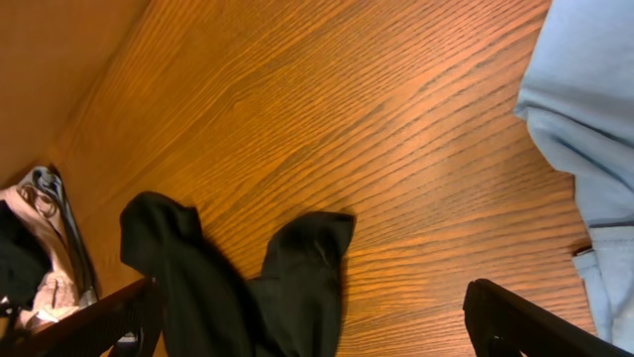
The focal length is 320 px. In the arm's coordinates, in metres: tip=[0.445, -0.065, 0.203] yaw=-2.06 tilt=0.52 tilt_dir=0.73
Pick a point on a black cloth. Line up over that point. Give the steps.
Black cloth: at (269, 316)
Where the gripper would land: (432, 163)
Error right in the picture ≈ -0.167 m
Error up in the picture ≈ -0.207 m
Picture right, in the arm's axes = (cos(yaw), sin(yaw)) = (cos(-2.06), sin(-2.06)) = (-0.470, -0.883)
Picture up, in the arm's axes = (-sin(yaw), cos(yaw)) = (0.883, -0.470)
Move = error right × picture right + error up × picture up = -0.167 × (-0.470, -0.883) + (-0.207) × (0.883, -0.470) = (-0.104, 0.245) m
New position = tip + move = (0.445, -0.065) + (-0.104, 0.245) = (0.341, 0.180) m
Length of the move = √((-0.104)² + 0.245²) = 0.266 m
Lined up to begin with (within 0.02 m)? 0.266 ≥ 0.02, so no
